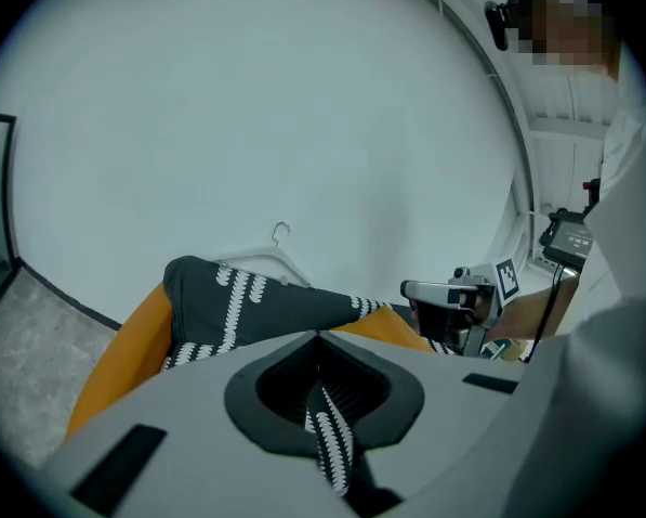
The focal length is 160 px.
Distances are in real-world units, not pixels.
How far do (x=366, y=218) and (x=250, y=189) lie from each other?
393 mm

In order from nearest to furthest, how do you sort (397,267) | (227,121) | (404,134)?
1. (227,121)
2. (404,134)
3. (397,267)

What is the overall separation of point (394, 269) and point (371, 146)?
0.491 metres

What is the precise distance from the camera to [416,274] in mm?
738

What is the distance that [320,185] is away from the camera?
48.4 cm

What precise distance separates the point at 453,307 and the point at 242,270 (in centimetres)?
49.5

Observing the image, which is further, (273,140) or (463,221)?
(463,221)

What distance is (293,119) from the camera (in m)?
0.385

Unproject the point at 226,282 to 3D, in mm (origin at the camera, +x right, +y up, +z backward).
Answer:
(-283, -71, -435)

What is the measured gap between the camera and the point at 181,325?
369 millimetres

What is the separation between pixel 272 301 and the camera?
501 mm

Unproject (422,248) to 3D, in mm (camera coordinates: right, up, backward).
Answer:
(457, 44, -689)

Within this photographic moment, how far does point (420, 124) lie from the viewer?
45.4 centimetres

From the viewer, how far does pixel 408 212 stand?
0.597m

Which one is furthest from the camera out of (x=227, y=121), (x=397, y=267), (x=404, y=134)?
(x=397, y=267)

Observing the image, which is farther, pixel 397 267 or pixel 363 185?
pixel 397 267

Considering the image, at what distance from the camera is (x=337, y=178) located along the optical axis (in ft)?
1.591

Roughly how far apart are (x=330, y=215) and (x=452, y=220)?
2.088ft

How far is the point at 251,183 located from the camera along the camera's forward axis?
1.382 feet

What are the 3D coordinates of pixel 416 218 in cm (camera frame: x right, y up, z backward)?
(38.5, 16.5, -61.6)

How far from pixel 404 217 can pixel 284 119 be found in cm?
54.2

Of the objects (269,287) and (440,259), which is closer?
(269,287)

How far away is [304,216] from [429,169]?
531mm
